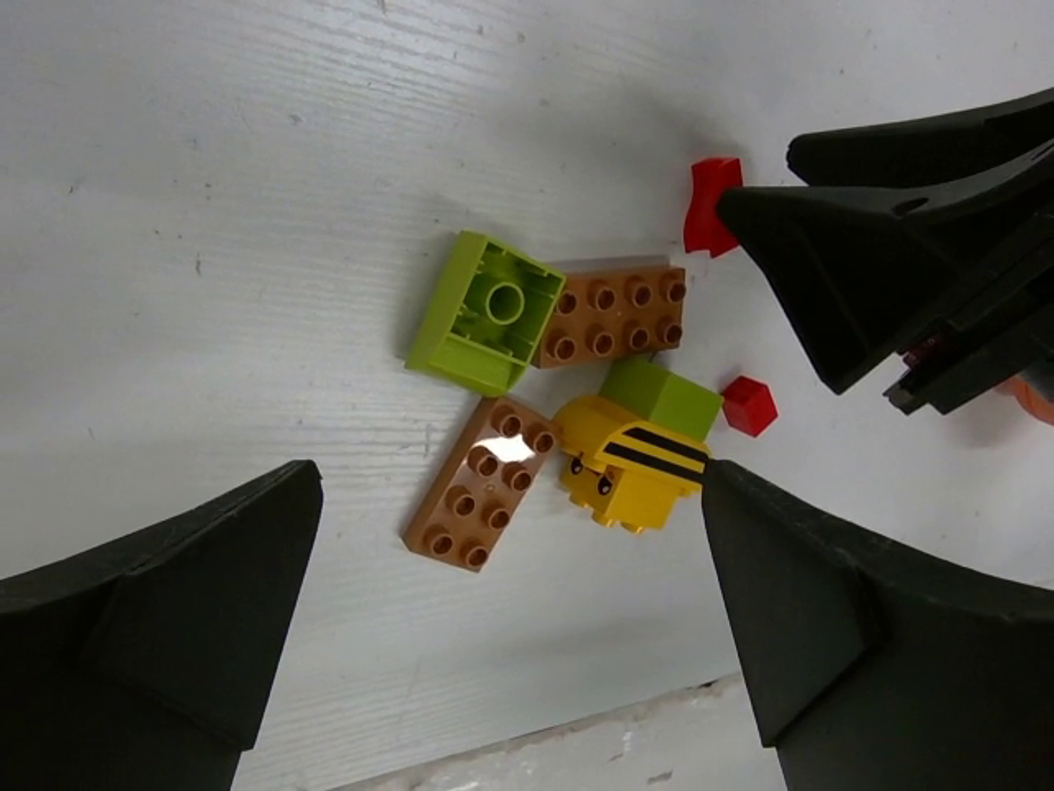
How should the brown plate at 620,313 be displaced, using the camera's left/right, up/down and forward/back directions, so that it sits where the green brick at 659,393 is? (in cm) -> right by 1, down by 3 and back by 0
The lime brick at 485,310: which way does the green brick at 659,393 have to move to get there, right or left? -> left
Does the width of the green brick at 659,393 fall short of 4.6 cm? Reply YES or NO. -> YES
